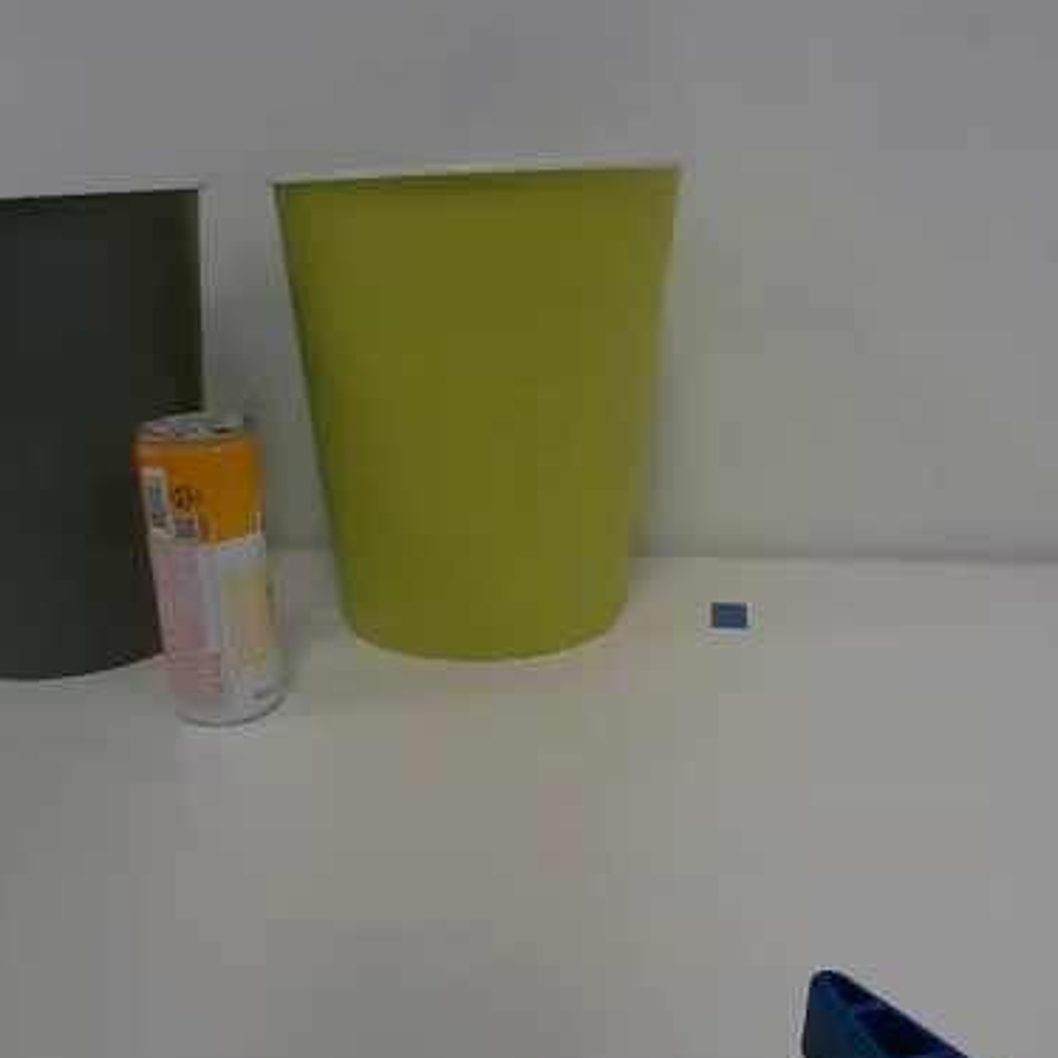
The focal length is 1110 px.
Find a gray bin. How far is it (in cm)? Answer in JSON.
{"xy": [7, 428], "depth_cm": 50.4}
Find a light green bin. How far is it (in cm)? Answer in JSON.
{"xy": [476, 405], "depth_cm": 50.0}
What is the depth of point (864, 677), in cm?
52.6
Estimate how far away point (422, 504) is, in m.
0.530
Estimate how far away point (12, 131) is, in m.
0.664
